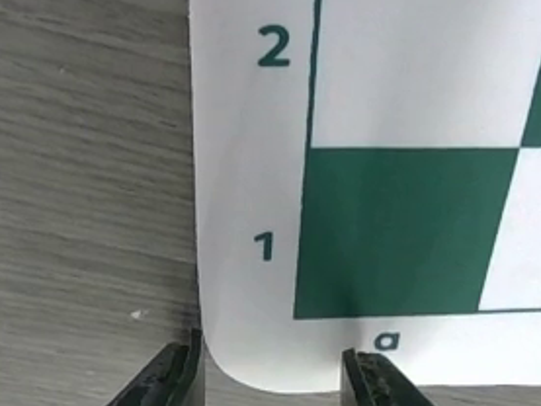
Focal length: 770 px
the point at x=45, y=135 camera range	0.13 meters.
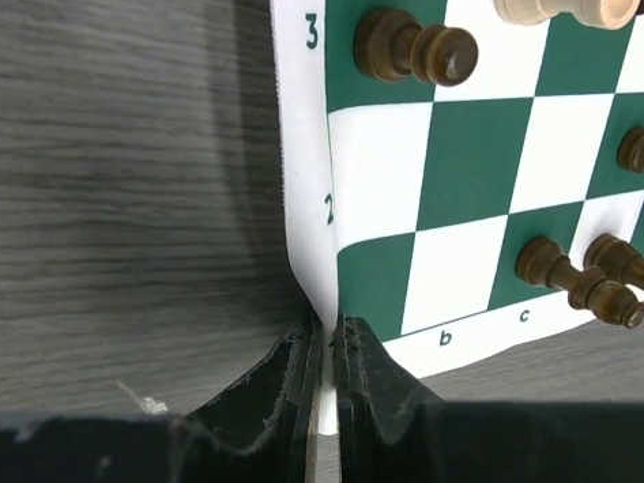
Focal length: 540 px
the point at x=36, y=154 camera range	0.10 meters.
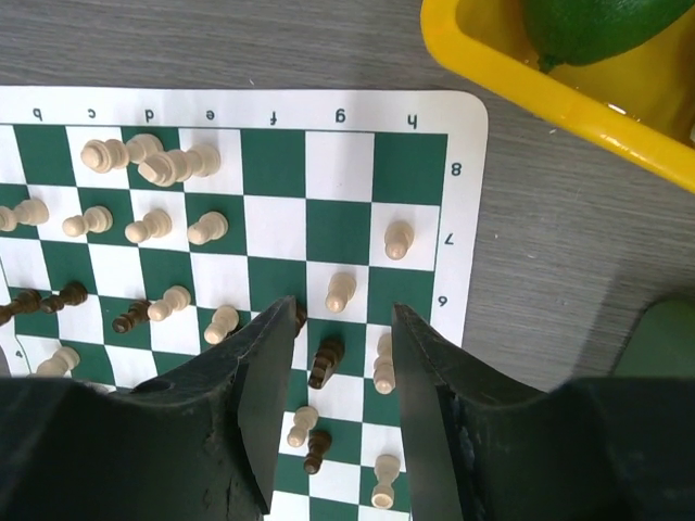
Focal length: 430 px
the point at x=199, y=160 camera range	0.22 meters.
